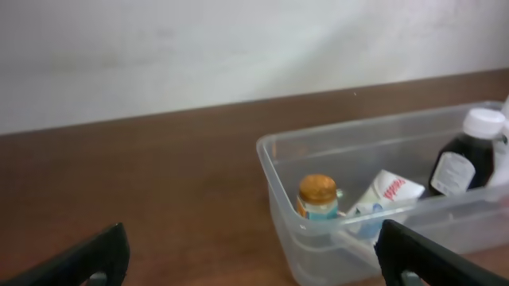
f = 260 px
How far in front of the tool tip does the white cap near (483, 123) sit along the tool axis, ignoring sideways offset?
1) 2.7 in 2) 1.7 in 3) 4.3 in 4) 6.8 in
4
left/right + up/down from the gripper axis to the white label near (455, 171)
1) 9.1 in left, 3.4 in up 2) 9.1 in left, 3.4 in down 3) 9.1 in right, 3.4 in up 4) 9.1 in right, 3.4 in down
4
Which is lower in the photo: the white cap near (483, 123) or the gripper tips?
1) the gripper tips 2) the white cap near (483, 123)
1
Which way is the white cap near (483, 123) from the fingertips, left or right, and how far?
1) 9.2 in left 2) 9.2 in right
2
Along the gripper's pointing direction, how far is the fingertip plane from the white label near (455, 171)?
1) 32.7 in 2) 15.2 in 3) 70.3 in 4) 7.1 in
4
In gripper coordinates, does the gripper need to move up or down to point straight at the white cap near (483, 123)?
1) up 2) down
2
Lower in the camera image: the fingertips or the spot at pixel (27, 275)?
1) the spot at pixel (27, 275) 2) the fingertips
1
